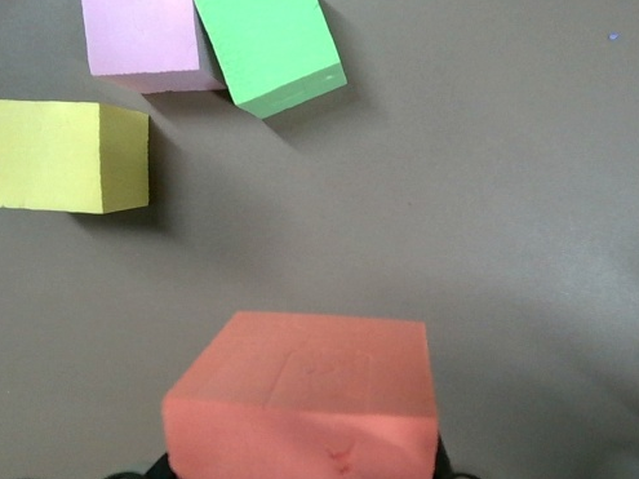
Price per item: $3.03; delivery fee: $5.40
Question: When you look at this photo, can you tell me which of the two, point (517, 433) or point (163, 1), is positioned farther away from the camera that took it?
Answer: Point (517, 433) sits farther back.

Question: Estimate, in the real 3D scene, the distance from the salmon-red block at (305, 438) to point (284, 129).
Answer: Looks like 25 cm.

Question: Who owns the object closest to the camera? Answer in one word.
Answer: Unknown

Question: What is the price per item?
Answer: The price per item is $3.03.

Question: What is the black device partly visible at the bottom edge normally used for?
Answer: It is normally used for gripping and holding objects.

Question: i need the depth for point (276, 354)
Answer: It's roughly 14 cm from the lens.

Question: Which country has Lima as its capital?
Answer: Peru

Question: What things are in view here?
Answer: There are red, yellow, green and light purple blocks, a tiny blue speck, and parts of a black gripper on or above a grey surface.

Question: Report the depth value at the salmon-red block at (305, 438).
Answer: 11 cm from the camera.

